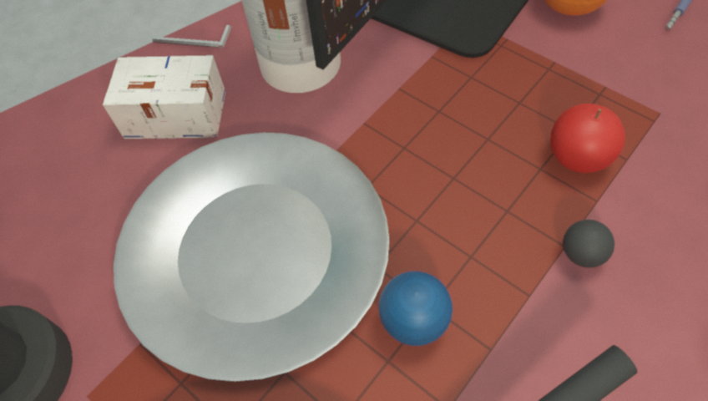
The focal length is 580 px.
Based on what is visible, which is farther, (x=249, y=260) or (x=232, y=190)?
(x=232, y=190)

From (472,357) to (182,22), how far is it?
4.898 ft

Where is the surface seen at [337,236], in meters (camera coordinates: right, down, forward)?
(-0.014, 0.031, 0.509)

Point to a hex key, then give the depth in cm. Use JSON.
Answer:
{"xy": [195, 42], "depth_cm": 64.8}

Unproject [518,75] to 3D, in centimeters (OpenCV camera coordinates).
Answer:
(17.2, -13.0, 60.4)

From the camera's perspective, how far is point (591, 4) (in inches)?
23.91

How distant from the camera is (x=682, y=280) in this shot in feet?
1.57

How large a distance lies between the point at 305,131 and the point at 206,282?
7.11 inches

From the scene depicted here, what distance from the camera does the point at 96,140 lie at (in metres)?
0.59

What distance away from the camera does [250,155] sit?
21.73 inches

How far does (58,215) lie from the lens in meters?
0.54

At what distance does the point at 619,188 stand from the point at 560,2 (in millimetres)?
218

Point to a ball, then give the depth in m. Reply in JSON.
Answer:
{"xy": [589, 243], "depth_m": 0.459}

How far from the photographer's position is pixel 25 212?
1.795ft

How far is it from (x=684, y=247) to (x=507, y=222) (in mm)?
148

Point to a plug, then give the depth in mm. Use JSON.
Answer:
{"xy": [678, 12], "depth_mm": 628}

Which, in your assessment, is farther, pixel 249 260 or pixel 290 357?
pixel 249 260

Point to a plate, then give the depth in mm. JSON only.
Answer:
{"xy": [250, 256], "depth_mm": 505}

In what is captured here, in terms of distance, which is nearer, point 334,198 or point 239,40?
point 334,198

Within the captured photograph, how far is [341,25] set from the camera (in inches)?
19.15

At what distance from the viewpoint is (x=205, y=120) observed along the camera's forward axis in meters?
0.56
